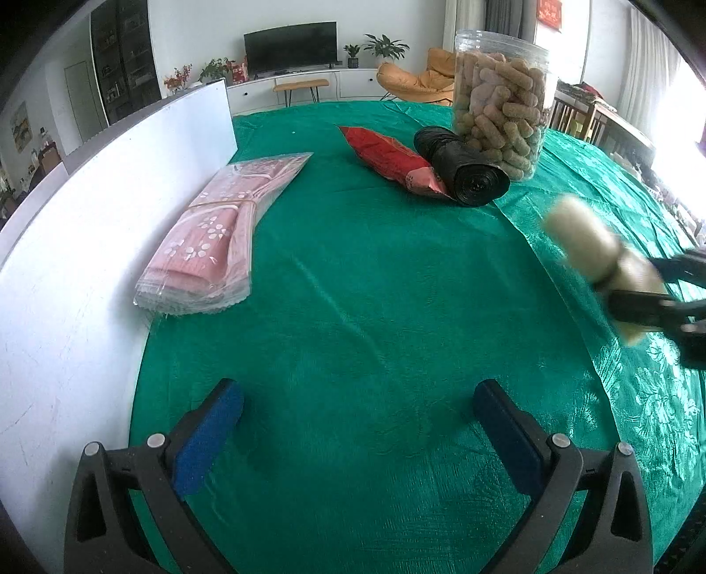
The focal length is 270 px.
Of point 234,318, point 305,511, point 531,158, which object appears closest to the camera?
point 305,511

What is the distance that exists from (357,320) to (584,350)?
13.6 cm

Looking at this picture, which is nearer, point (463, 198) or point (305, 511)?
point (305, 511)

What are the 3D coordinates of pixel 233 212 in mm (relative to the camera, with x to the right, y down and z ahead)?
(-72, -53, 142)

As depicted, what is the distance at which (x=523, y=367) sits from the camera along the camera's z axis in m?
0.12

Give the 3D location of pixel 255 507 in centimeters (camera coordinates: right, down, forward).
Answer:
(-4.0, 8.0, 8.0)

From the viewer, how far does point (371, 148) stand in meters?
0.20

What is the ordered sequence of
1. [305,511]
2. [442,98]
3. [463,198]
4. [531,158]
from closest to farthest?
[305,511] < [463,198] < [531,158] < [442,98]

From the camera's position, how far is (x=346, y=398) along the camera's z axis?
4.30 inches

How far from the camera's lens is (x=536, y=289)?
144mm

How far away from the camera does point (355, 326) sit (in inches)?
5.12

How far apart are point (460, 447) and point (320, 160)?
257mm

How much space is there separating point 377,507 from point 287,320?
9.5cm

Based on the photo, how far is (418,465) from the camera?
9.2cm

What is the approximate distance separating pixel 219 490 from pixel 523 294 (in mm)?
187

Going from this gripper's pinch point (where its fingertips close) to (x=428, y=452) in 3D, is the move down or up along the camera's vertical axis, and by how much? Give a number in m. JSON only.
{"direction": "down", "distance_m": 0.025}

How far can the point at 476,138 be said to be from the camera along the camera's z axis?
0.706 feet

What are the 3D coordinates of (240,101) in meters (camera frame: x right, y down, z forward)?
(-1.101, -1.901, 1.871)

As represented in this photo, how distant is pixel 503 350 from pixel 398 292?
2.48 inches

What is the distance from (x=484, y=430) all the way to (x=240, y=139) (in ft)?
1.33

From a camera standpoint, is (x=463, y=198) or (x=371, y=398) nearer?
(x=371, y=398)

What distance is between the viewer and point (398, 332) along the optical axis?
0.420ft

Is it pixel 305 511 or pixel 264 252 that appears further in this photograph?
pixel 264 252

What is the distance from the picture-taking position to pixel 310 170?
8.88 inches

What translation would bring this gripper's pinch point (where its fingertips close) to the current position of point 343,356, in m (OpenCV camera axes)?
(-0.006, -0.011, -0.010)

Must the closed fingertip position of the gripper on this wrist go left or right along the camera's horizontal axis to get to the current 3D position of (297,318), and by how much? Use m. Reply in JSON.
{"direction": "left", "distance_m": 0.029}

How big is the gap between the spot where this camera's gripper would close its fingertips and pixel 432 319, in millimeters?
46
